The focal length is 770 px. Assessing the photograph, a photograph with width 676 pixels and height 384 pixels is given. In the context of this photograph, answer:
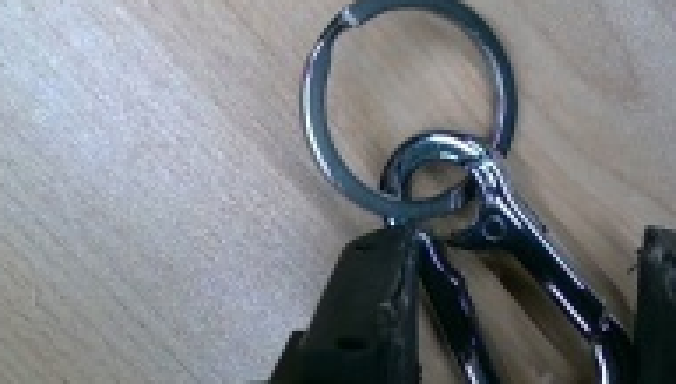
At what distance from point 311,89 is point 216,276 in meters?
0.030

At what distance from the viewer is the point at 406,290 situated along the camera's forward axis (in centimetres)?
8.4

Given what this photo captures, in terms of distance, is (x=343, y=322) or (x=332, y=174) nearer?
(x=343, y=322)

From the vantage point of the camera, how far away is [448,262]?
0.354 feet

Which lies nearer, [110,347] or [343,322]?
[343,322]

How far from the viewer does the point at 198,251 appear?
4.56 inches

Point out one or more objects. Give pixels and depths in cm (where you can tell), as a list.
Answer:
- key ring [410,103]
- metal clip [522,325]: 10.8 cm

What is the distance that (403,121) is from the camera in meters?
0.110

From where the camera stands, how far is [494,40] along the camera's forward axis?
0.349 feet

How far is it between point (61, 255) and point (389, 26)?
58 millimetres

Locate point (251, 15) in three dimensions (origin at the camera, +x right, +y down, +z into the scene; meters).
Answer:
(-0.011, -0.024, 0.113)

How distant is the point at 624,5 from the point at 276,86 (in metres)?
0.050

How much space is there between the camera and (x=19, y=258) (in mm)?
120

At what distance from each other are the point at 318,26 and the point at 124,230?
41mm

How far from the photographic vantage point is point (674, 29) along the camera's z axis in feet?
0.338

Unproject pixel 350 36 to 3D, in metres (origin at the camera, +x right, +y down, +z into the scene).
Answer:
(0.002, -0.022, 0.111)

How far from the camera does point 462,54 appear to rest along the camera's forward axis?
10.8 centimetres
